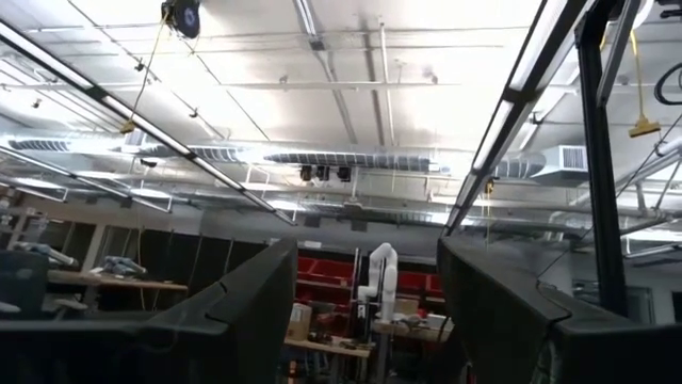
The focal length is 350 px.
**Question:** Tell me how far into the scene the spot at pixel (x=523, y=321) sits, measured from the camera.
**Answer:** About 2.6 in

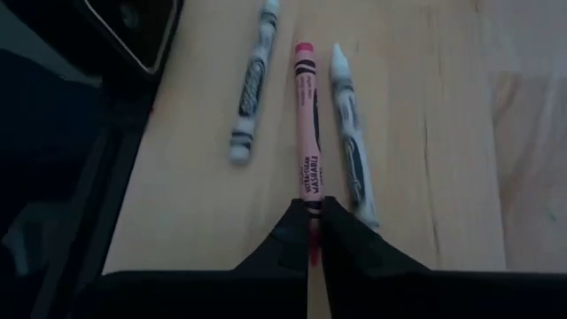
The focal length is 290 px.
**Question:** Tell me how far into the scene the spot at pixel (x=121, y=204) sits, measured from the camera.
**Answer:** About 4.0 in

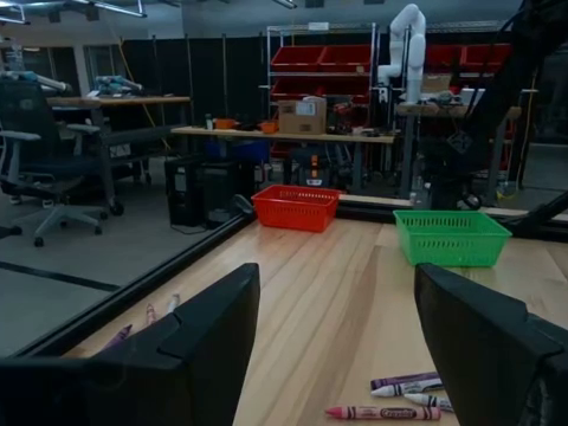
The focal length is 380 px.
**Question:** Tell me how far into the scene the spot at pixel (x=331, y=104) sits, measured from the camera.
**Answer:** About 119.5 in

